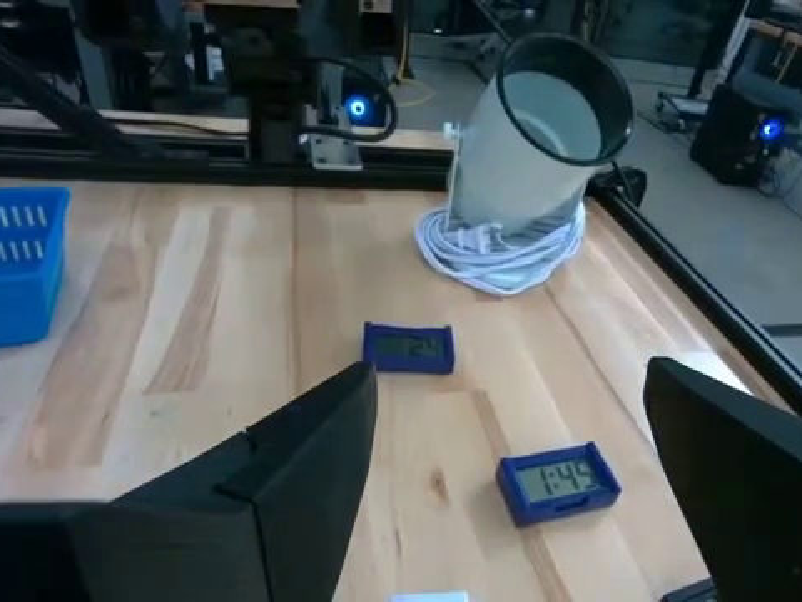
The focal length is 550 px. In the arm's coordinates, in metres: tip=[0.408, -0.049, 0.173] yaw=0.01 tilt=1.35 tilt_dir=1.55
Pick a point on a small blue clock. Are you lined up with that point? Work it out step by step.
Small blue clock: pixel (555, 484)
Spot straight below the gripper: below the picture
Gap right in the picture ≈ 0.056 m
Gap up in the picture ≈ 0.115 m
Picture right, in the arm's axes = (cos(yaw), sin(yaw)) = (cos(0.01), sin(0.01)) = (1.000, 0.010)
Picture up, in the arm's axes = (-sin(yaw), cos(yaw)) = (-0.010, 1.000)
Move = gap right × picture right + gap up × picture up = 0.056 × (1.000, 0.010) + 0.115 × (-0.010, 1.000) = (0.055, 0.116) m
New position = tip + move = (0.408, -0.049) + (0.055, 0.116) = (0.463, 0.067) m
Distance to move = √(0.055² + 0.116²) = 0.128 m
Lined up (within 0.02 m)? 0.128 ≥ 0.02, so no
